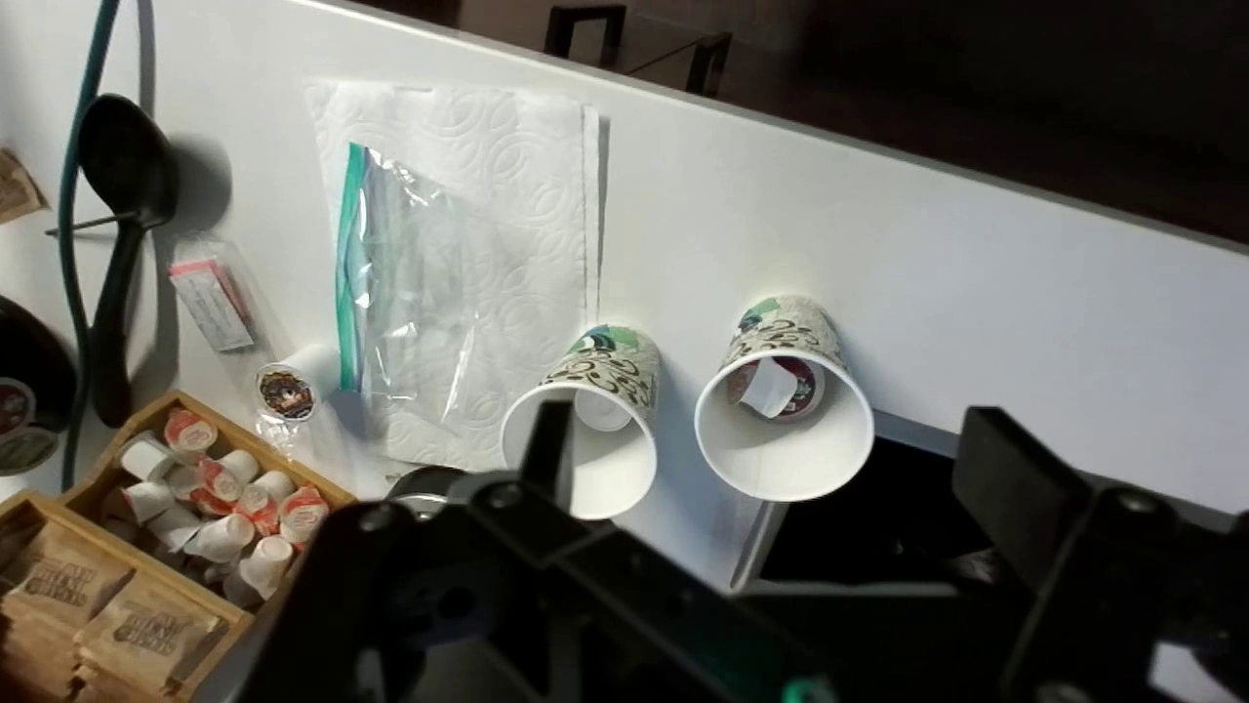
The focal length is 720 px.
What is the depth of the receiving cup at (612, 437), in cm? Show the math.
Actual size ≈ 8.2 cm
Opposite edges: (549, 373), (653, 478)
Size in the image = √((653 - 549)² + (478 - 373)²) = 148 px
Distance = focal length · actual size / size in the image = 720 · 8.2 / 148 = 39.9 cm
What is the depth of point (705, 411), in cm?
37.2
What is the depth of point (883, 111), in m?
1.080
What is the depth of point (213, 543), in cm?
56.0
